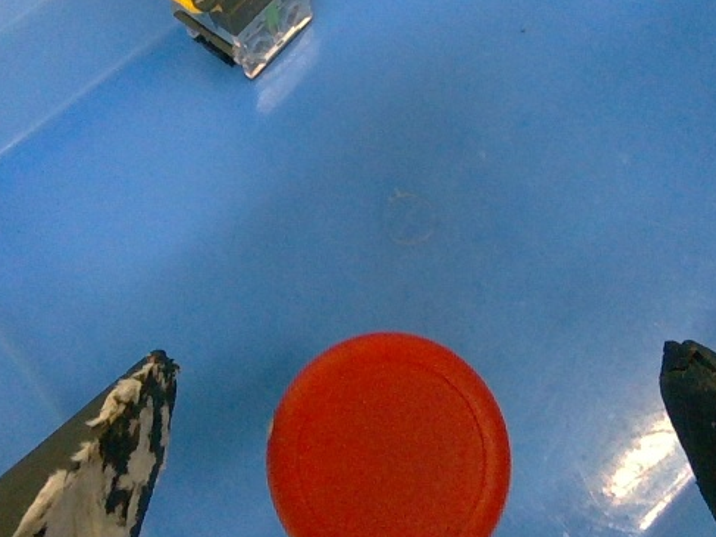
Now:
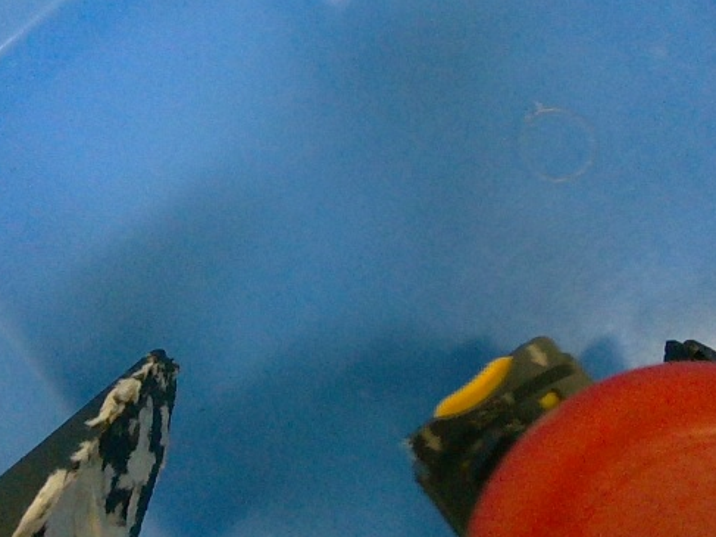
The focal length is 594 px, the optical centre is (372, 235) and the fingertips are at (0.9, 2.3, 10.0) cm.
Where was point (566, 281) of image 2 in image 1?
[412, 313]
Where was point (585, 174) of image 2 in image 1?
[428, 239]
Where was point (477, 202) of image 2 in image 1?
[351, 258]
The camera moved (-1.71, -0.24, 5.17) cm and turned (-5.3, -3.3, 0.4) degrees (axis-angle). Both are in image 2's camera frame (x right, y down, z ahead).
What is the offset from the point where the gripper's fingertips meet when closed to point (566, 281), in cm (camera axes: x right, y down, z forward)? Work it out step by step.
Match in image 1: (412, 313)
Lens distortion: small
Without the rotation = (412, 313) rotated by (5.3, 3.3, -0.4) degrees = (446, 257)
Shift in x = 446 - 566 = -120 px
Pixels from centre = 446 - 372 = 74 px
Depth = (focal length * move right - pixels from centre * move ahead) / shift = (594 * (-1.71) - 74 * 5.17) / (-120) = (-1015.74 - 382.58) / (-120) = -1398.32 / (-120) = 11.7 cm
Right of the camera = (x - centre x) * depth / focal length = (566 - 372) * 11.7 / 594 = 3.8 cm
Down from the camera = (y - centre y) * depth / focal length = (281 - 235) * 11.7 / 594 = 0.9 cm
From the fingertips = (right, down, depth) - fingertips = (3.8, 0.9, 11.7) - (0.9, 2.3, 10.0) = (2.9, -1.4, 1.7) cm
Is that point where the fingertips would close? no
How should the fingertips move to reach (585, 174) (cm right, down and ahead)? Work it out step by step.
Match in image 1: (428, 239)
Lens distortion: small
Without the rotation = (428, 239) rotated by (5.3, 3.3, -0.4) degrees = (463, 183)
Shift in x = 463 - 585 = -122 px
Pixels from centre = 463 - 372 = 91 px
Depth = (focal length * move right - pixels from centre * move ahead) / shift = (594 * (-1.71) - 91 * 5.17) / (-122) = (-1015.74 - 470.47) / (-122) = -1486.21 / (-122) = 12.2 cm
Right of the camera = (x - centre x) * depth / focal length = (585 - 372) * 12.2 / 594 = 4.4 cm
Down from the camera = (y - centre y) * depth / focal length = (174 - 235) * 12.2 / 594 = -1.3 cm
From the fingertips = (right, down, depth) - fingertips = (4.4, -1.3, 12.2) - (0.9, 2.3, 10.0) = (3.5, -3.6, 2.2) cm
Is that point where the fingertips would close? no
